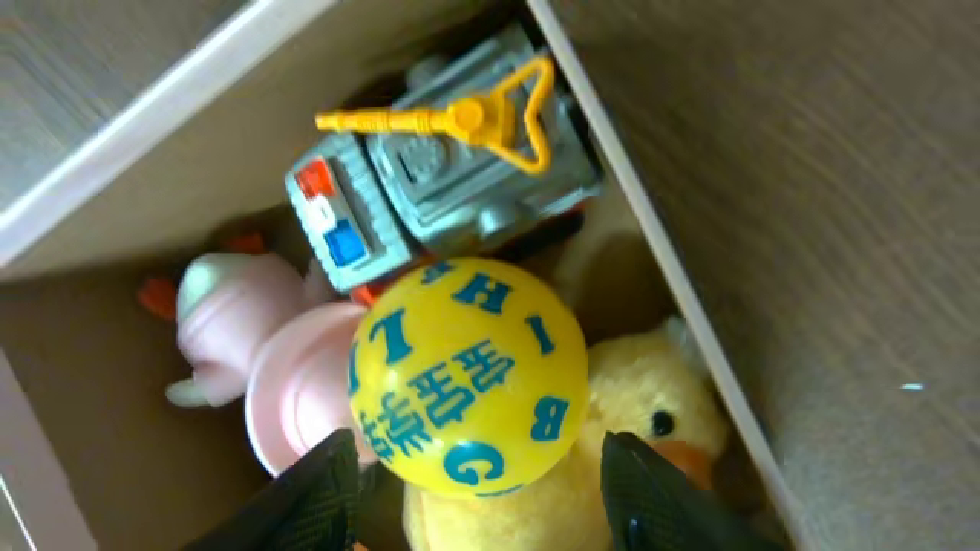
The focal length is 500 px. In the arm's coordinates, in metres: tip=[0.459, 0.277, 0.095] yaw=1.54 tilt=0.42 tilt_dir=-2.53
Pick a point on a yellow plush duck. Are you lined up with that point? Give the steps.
Yellow plush duck: at (659, 404)
Where the gripper would land: (502, 426)
Offset right in the picture ≈ 0.035 m
Offset up in the picture ≈ -0.006 m (measured parallel to the ground, though from here the point appears above the landing spot)
Picture right, in the arm's axes = (cos(yaw), sin(yaw)) = (cos(1.54), sin(1.54)) = (0.031, 1.000)
Picture up, in the arm's axes = (-sin(yaw), cos(yaw)) = (-1.000, 0.031)
Move = offset right × picture right + offset up × picture up = 0.035 × (0.031, 1.000) + (-0.006) × (-1.000, 0.031) = (0.007, 0.035) m
Goal = tip + move = (0.459, 0.277) + (0.007, 0.035) = (0.466, 0.312) m
Distance to move = √(0.007² + 0.035²) = 0.036 m
Lined up (within 0.02 m)? 0.036 ≥ 0.02, so no
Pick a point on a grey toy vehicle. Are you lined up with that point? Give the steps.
Grey toy vehicle: at (446, 170)
Where the gripper would land: (502, 426)
Offset right in the picture ≈ -0.019 m
Offset up in the picture ≈ 0.057 m
Picture right, in the arm's axes = (cos(yaw), sin(yaw)) = (cos(1.54), sin(1.54)) = (0.031, 1.000)
Picture up, in the arm's axes = (-sin(yaw), cos(yaw)) = (-1.000, 0.031)
Move = offset right × picture right + offset up × picture up = -0.019 × (0.031, 1.000) + 0.057 × (-1.000, 0.031) = (-0.058, -0.017) m
Goal = tip + move = (0.459, 0.277) + (-0.058, -0.017) = (0.401, 0.260) m
Distance to move = √((-0.058)² + (-0.017)²) = 0.060 m
Lined up (within 0.02 m)? 0.060 ≥ 0.02, so no
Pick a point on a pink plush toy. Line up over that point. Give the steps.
Pink plush toy: at (253, 328)
Where the gripper would land: (502, 426)
Offset right in the picture ≈ -0.102 m
Offset up in the picture ≈ 0.007 m
Picture right, in the arm's axes = (cos(yaw), sin(yaw)) = (cos(1.54), sin(1.54)) = (0.031, 1.000)
Picture up, in the arm's axes = (-sin(yaw), cos(yaw)) = (-1.000, 0.031)
Move = offset right × picture right + offset up × picture up = -0.102 × (0.031, 1.000) + 0.007 × (-1.000, 0.031) = (-0.010, -0.102) m
Goal = tip + move = (0.459, 0.277) + (-0.010, -0.102) = (0.449, 0.175) m
Distance to move = √((-0.010)² + (-0.102)²) = 0.102 m
Lined up already (within 0.02 m)? 0.102 ≥ 0.02, so no
